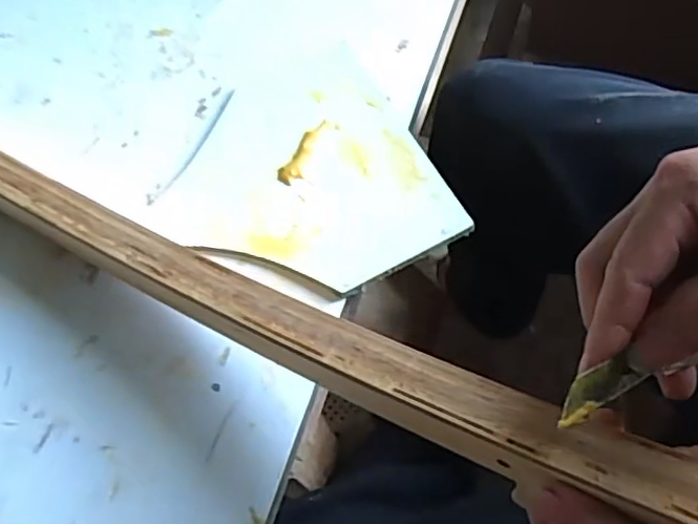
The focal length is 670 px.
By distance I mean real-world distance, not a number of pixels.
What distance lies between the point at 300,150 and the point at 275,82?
6.6 cm

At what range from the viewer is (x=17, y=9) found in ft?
1.88

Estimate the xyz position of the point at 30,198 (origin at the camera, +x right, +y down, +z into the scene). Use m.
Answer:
(-0.180, -0.036, 0.432)

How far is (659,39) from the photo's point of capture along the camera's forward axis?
991 mm

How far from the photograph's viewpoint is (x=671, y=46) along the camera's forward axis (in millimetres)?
1000

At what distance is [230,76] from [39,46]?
146mm

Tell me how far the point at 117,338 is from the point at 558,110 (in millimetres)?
309

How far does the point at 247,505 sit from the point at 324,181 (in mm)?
207

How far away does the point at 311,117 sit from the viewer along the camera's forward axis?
18.95 inches

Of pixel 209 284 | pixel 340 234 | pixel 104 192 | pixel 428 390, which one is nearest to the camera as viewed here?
pixel 428 390

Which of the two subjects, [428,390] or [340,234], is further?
[340,234]

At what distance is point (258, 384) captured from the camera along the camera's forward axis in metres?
0.41

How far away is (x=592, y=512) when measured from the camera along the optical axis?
234 millimetres

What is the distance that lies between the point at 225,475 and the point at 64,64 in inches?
13.04

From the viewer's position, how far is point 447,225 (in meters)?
0.43

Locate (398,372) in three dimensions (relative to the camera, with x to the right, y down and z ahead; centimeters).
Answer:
(2.3, 5.0, 30.1)

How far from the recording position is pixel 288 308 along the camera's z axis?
13.63 inches

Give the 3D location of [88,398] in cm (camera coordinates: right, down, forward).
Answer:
(-14.7, 8.0, 41.9)

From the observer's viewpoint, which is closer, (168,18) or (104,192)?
(104,192)

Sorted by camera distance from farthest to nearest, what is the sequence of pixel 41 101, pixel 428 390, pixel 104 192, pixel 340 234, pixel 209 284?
pixel 41 101 → pixel 104 192 → pixel 340 234 → pixel 209 284 → pixel 428 390

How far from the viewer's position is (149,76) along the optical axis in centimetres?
52.6

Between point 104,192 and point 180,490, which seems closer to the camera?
point 180,490

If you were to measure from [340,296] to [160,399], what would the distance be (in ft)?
0.39
